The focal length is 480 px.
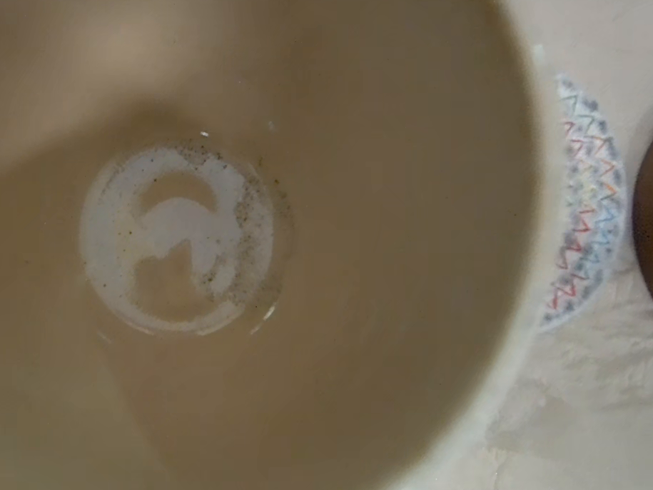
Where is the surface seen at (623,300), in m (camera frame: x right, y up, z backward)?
(0.109, -0.021, -0.233)

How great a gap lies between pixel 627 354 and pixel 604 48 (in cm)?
11.7

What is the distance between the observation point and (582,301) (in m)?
0.216

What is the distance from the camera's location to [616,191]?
229 mm

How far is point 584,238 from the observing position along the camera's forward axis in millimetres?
222

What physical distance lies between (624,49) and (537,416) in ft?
0.481

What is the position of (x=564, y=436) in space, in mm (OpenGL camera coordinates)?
(83, -67, -216)

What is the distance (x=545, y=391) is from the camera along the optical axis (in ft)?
0.707

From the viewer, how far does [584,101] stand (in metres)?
0.229

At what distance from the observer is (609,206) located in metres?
0.227

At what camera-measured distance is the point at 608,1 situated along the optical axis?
0.820ft

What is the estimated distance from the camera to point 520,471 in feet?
0.680

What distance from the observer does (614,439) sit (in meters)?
0.223

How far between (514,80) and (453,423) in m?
0.035

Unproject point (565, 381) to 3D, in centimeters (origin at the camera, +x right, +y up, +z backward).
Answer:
(8.5, -4.9, -21.9)
